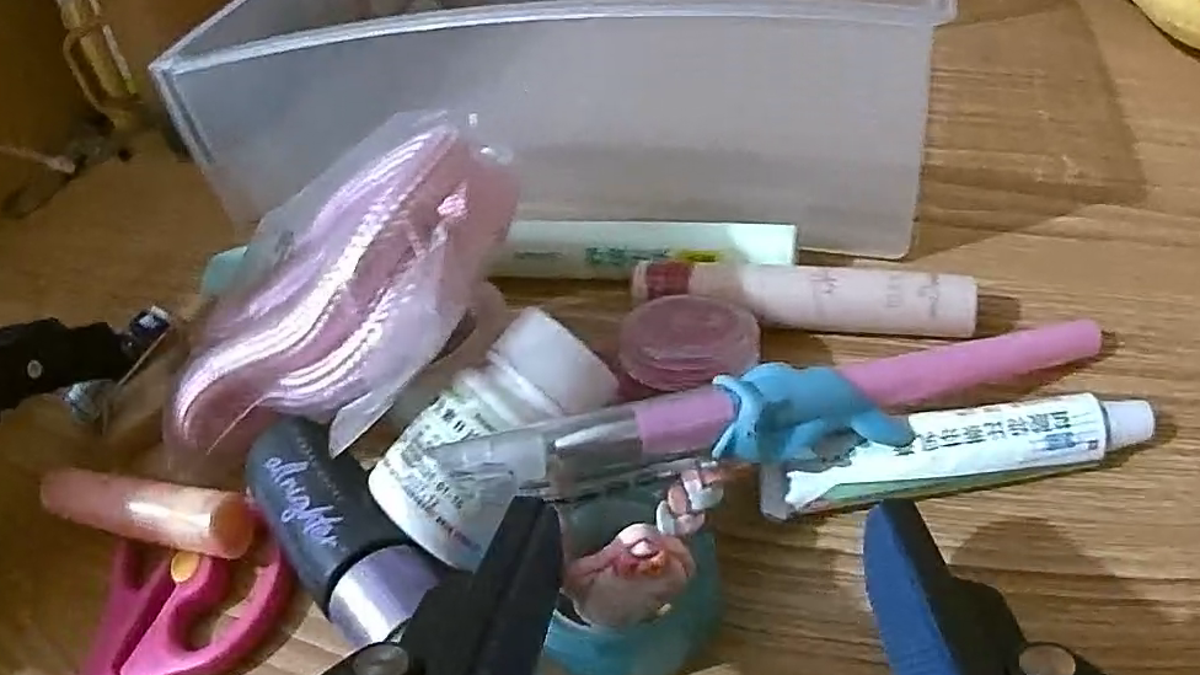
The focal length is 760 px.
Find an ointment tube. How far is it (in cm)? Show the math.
Position in the image: (968, 456)
Endpoints: (949, 409), (963, 492)
Size in pixels = sqrt((963 - 949)^2 + (492 - 409)^2) = 84 px
True size: about 1.7 cm
Depth = focal length * true size / size in pixels = 760 * 1.7 / 84 = 15.4 cm
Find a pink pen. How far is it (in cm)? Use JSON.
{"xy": [907, 369], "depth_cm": 15.8}
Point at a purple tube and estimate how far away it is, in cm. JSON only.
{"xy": [335, 513], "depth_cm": 13.2}
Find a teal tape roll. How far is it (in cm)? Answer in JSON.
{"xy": [642, 622], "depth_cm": 12.2}
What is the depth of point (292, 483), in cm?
13.8
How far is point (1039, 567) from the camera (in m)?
0.14
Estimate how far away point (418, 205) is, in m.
0.14
